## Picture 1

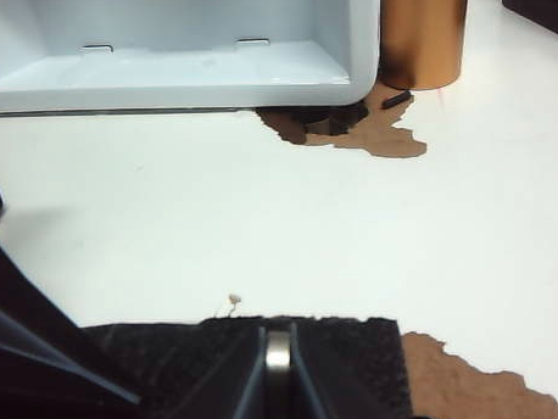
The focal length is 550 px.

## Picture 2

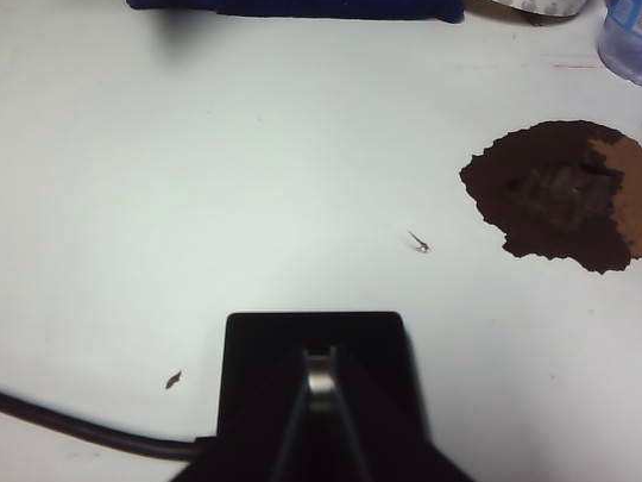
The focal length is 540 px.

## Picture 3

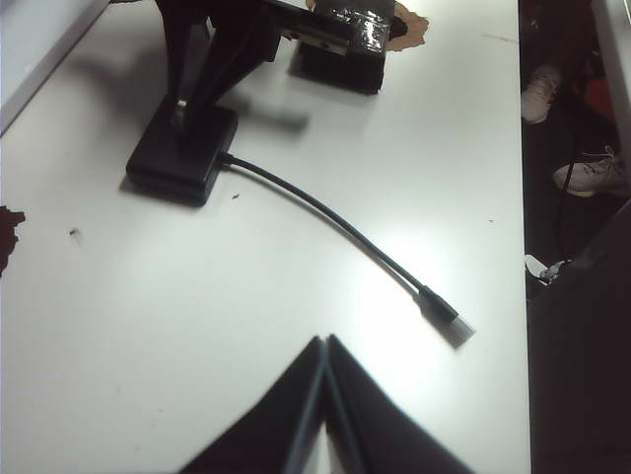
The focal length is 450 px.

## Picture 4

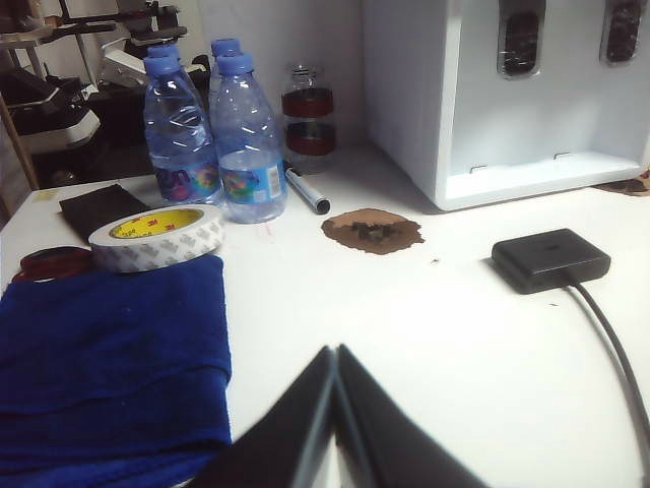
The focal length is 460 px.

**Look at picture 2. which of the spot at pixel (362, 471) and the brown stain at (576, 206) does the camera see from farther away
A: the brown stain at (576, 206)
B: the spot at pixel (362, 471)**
A

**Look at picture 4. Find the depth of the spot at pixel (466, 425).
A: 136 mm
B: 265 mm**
B

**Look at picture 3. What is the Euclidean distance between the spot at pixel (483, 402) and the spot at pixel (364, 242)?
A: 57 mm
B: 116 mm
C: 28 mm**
B

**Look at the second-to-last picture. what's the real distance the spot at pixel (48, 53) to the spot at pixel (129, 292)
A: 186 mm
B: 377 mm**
A

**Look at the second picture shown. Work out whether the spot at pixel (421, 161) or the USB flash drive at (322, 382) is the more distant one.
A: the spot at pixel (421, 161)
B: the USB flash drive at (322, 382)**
A

